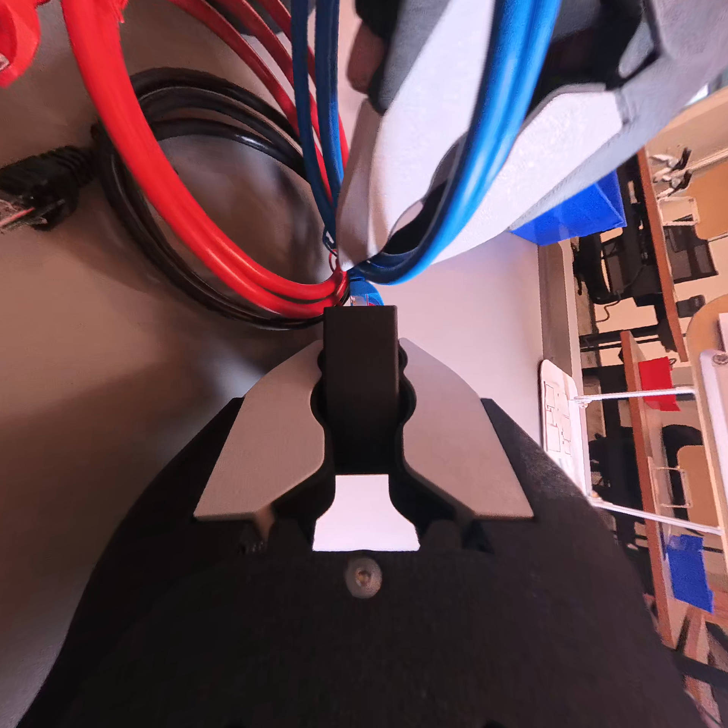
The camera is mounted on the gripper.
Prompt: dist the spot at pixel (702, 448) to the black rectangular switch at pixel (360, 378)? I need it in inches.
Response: 71.5

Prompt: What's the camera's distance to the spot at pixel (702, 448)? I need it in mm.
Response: 1235

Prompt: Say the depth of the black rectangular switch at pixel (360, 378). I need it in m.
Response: 0.094

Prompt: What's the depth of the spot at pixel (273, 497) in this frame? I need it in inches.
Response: 2.6

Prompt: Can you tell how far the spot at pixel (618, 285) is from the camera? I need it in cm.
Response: 219.8

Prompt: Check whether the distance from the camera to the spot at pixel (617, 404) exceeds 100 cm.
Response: yes

